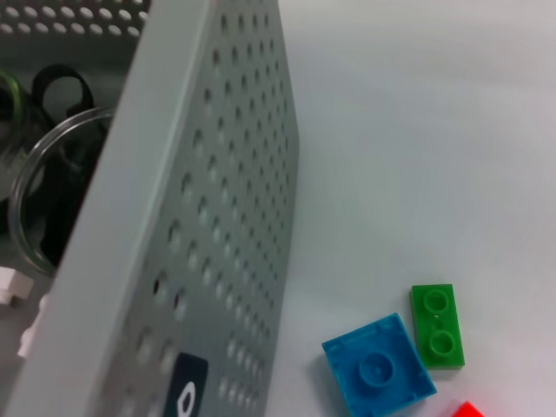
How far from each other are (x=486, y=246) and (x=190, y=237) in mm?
154

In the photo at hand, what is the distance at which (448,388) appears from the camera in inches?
7.86

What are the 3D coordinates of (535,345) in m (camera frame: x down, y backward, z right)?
(0.050, -0.201, 0.099)

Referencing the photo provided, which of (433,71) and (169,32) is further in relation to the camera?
(433,71)

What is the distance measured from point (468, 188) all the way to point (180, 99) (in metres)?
0.181

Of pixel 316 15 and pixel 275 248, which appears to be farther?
pixel 316 15

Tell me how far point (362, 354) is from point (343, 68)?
0.142m

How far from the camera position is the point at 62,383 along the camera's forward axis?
0.205 ft

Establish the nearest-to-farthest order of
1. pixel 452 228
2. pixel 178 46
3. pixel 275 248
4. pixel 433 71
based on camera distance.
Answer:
1. pixel 178 46
2. pixel 275 248
3. pixel 452 228
4. pixel 433 71

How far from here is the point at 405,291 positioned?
0.710ft

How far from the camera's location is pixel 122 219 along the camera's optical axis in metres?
0.071

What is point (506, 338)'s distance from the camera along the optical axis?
203 mm

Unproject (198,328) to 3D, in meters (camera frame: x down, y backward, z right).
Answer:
(0.025, -0.115, -0.016)

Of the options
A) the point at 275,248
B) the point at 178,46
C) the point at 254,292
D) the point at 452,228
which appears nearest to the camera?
the point at 178,46

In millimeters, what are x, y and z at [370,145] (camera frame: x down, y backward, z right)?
(-31, -246, 46)

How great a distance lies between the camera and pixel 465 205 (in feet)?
0.744

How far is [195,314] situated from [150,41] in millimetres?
57

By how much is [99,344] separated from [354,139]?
0.654 ft

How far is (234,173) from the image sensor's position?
0.132 metres

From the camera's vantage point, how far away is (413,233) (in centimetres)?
22.5

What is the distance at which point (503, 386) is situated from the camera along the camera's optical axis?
0.197 m

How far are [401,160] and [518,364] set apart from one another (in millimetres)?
96

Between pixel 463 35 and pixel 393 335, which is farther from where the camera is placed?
pixel 463 35
